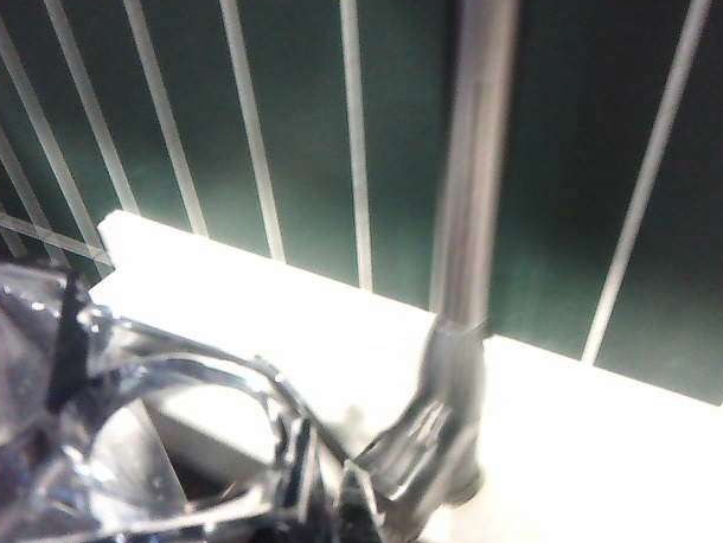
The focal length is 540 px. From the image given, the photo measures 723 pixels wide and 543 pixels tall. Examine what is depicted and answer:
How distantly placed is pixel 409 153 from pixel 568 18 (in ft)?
0.35

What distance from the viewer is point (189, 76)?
35.3cm

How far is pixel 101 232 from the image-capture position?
0.53 meters

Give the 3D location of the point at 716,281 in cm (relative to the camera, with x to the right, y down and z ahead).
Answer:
(17.5, 0.5, 26.2)

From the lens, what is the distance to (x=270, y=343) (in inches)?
17.25

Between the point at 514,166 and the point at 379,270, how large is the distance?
12.9 centimetres

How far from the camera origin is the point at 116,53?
0.37 meters

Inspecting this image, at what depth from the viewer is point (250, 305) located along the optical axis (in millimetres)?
455

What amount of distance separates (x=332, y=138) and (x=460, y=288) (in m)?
0.14

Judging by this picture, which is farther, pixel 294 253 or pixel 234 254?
pixel 234 254

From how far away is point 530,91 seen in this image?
25.2cm

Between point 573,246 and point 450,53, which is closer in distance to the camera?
point 450,53

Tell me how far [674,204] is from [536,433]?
0.594 feet

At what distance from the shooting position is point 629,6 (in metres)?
0.21

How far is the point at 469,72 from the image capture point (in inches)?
6.78

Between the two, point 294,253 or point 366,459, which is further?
point 294,253

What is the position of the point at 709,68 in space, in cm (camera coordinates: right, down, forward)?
(13.9, -8.1, 21.2)

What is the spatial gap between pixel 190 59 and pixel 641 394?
345mm

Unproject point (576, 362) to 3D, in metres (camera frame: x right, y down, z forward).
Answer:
(0.135, 0.057, 0.336)

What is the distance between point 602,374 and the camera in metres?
0.33

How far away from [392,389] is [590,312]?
0.497 feet

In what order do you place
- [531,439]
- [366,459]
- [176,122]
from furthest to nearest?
[176,122] → [531,439] → [366,459]

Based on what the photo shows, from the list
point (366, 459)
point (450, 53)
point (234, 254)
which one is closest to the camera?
point (450, 53)
